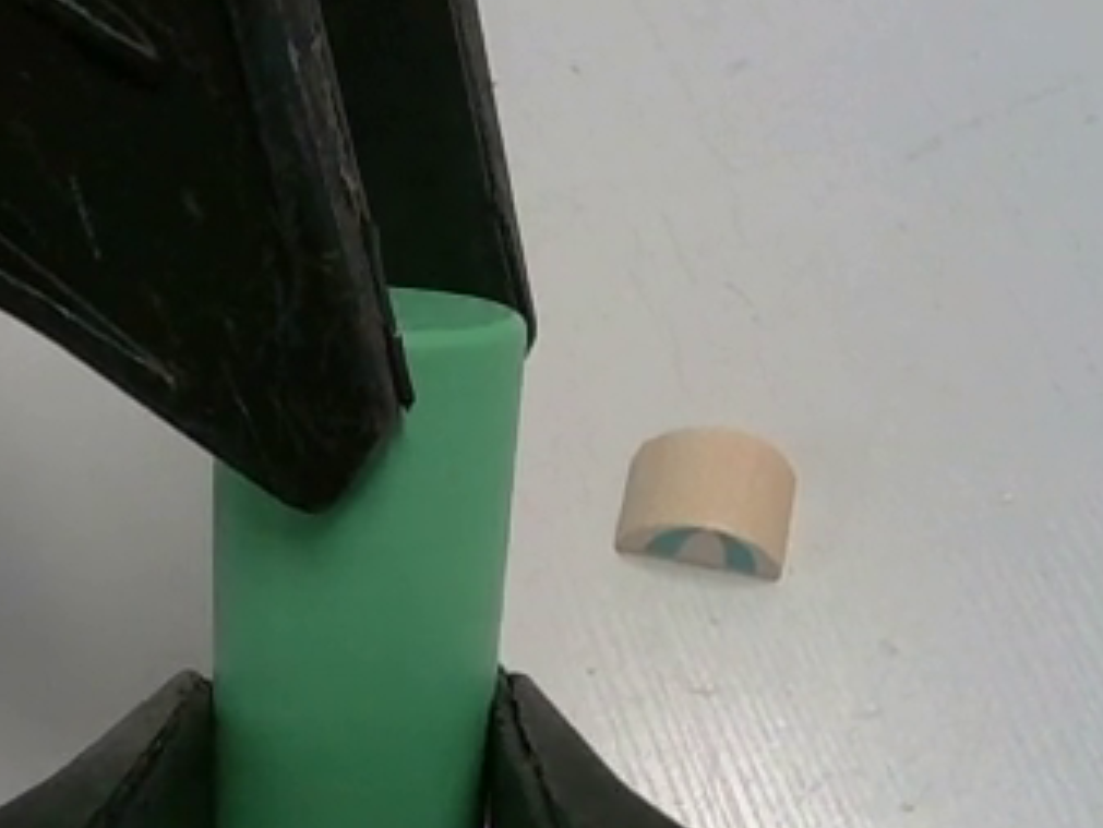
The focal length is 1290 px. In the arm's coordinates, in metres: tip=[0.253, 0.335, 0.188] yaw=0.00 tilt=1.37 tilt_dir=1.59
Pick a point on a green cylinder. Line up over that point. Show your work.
Green cylinder: at (355, 620)
Where the gripper would land: (352, 705)
Offset right in the image ≈ 0.003 m
Offset up in the image ≈ -0.003 m
Image right, in the arm's axes = (cos(yaw), sin(yaw)) = (cos(0.00), sin(0.00)) = (1.000, 0.000)
Image up, in the arm's axes = (-sin(yaw), cos(yaw)) = (0.000, 1.000)
Move = offset right × image right + offset up × image up = 0.003 × (1.000, 0.000) + (-0.003) × (0.000, 1.000) = (0.003, -0.003) m
Target = tip + move = (0.253, 0.335) + (0.003, -0.003) = (0.256, 0.332) m
Distance to move = √(0.003² + (-0.003)²) = 0.004 m
Already lined up (within 0.02 m)? 0.004 < 0.02, so yes
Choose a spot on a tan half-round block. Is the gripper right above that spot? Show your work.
Tan half-round block: at (705, 508)
Where the gripper would land: (352, 705)
Offset right in the image ≈ 0.070 m
Offset up in the image ≈ 0.108 m
Image right, in the arm's axes = (cos(yaw), sin(yaw)) = (cos(0.00), sin(0.00)) = (1.000, 0.000)
Image up, in the arm's axes = (-sin(yaw), cos(yaw)) = (0.000, 1.000)
Move = offset right × image right + offset up × image up = 0.070 × (1.000, 0.000) + 0.108 × (0.000, 1.000) = (0.070, 0.108) m
Target = tip + move = (0.253, 0.335) + (0.070, 0.108) = (0.323, 0.443) m
Distance to move = √(0.070² + 0.108²) = 0.129 m
Lined up (within 0.02 m)? 0.129 ≥ 0.02, so no
